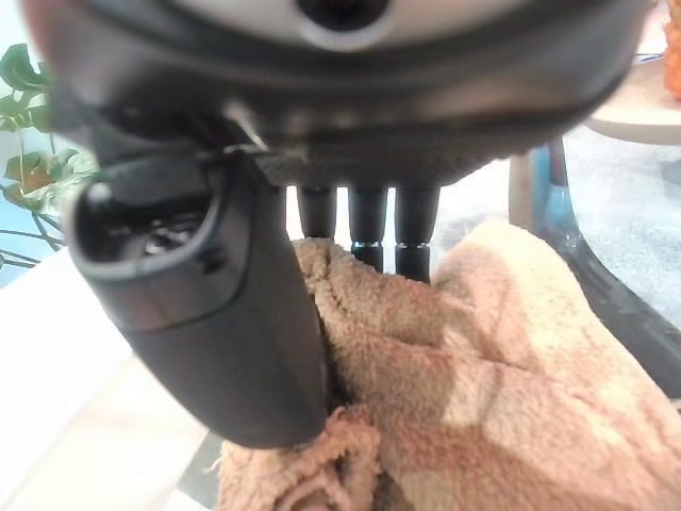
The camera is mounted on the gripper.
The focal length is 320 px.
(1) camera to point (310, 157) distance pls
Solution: 60 mm.
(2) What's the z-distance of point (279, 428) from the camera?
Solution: 69 mm.
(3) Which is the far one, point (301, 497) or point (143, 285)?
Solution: Point (301, 497).
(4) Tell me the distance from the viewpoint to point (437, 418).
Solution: 71 mm.
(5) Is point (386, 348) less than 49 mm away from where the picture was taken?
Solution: No.
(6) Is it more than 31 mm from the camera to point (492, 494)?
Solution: Yes.
